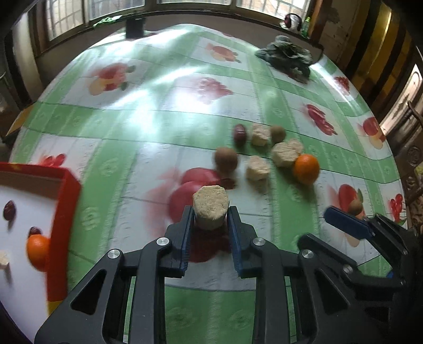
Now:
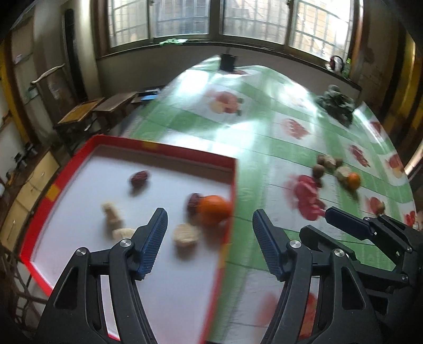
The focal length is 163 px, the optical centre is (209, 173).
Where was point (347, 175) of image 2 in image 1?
[294, 157]
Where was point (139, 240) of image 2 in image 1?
on the gripper
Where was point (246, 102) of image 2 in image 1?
[138, 68]
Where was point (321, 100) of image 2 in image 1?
[264, 53]
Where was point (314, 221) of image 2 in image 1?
[205, 262]
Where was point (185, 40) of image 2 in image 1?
[119, 16]
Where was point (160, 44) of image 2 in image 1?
[94, 25]
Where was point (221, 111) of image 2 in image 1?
[101, 90]
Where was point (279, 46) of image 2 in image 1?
[224, 7]
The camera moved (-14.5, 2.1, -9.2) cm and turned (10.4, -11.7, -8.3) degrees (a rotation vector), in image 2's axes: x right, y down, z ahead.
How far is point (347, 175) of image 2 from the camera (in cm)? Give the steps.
In image 1: (294, 157)
Lens distortion: too large to triangulate
Depth ≈ 23.1 cm
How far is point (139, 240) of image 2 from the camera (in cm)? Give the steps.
In image 1: it moves with the camera, so can't triangulate
Depth ≈ 7.8 cm
